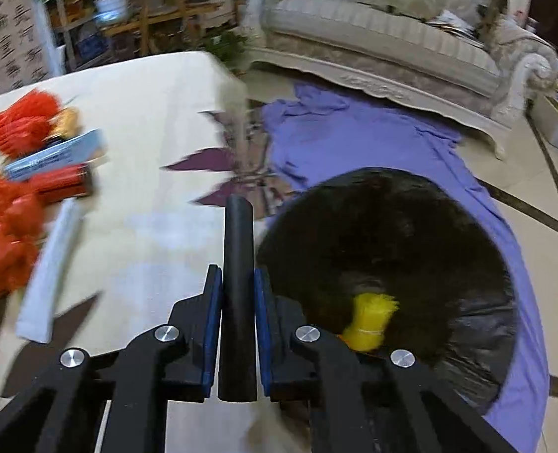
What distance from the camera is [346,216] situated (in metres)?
0.337

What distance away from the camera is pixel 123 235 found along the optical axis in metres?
0.173

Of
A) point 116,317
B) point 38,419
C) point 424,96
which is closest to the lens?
point 38,419

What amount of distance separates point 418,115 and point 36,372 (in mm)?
1749

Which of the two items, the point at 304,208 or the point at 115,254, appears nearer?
the point at 115,254

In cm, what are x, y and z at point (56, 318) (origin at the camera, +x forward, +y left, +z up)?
(13.4, 12.2, -5.6)

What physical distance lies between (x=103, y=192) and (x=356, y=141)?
48.29 inches

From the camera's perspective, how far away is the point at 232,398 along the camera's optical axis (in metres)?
0.098

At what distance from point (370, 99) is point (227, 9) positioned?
175.1 cm

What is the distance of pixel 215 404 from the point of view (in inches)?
4.80

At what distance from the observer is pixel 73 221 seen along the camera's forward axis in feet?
0.540

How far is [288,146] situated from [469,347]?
3.578 feet

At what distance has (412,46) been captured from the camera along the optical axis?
117.4 centimetres

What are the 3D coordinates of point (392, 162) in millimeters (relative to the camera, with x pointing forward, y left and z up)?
(1208, -480, 257)

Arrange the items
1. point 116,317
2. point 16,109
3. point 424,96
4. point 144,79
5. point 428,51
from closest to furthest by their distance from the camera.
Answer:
point 116,317 < point 16,109 < point 144,79 < point 428,51 < point 424,96

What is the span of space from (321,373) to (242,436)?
3.09 inches

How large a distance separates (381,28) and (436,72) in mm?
339

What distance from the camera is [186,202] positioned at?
0.193m

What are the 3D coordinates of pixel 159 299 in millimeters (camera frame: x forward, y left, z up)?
(151, 62, -40)

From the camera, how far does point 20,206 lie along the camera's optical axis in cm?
14.3

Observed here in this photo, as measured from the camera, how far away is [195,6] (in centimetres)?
109.4

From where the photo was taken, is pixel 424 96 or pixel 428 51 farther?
pixel 424 96

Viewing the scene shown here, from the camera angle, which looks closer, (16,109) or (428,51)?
(16,109)
